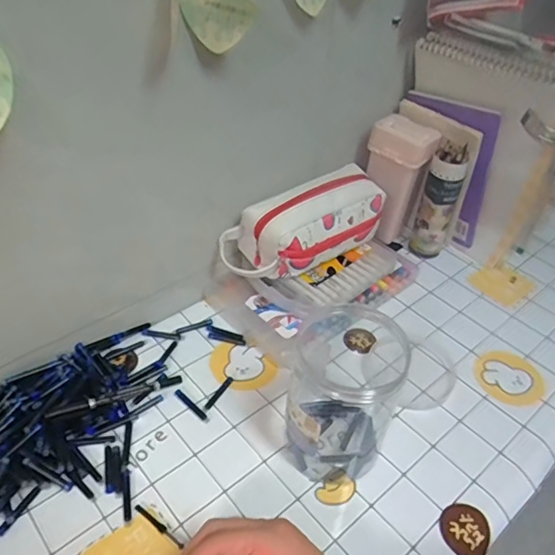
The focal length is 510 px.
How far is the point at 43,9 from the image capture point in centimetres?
39.0

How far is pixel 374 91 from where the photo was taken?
2.301 feet

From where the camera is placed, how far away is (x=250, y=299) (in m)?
0.648

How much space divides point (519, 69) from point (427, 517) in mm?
523

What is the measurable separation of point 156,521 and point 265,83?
453 millimetres

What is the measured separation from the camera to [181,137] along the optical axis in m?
0.542

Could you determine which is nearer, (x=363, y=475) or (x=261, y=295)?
(x=363, y=475)

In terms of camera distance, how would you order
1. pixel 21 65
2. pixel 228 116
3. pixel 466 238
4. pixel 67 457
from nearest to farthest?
pixel 21 65, pixel 67 457, pixel 228 116, pixel 466 238

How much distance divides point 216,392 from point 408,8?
52.6 centimetres

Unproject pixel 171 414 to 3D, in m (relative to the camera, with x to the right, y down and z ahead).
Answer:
(-0.113, 0.146, 0.547)

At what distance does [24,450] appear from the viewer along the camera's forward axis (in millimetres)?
481

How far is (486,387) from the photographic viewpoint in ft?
2.004

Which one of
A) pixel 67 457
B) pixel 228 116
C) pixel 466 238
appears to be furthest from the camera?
pixel 466 238

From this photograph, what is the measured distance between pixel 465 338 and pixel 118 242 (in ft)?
1.475

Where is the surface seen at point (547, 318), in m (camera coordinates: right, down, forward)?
(0.370, 0.056, 0.707)

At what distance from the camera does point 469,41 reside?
65.4 cm

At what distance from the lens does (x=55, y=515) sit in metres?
0.461

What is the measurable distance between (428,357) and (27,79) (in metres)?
0.515

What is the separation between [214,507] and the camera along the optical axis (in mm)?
477

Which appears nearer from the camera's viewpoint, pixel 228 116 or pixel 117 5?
pixel 117 5

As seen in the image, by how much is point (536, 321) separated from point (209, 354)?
1.460ft

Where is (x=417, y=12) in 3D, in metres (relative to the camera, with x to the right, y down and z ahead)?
(0.176, -0.333, 0.646)
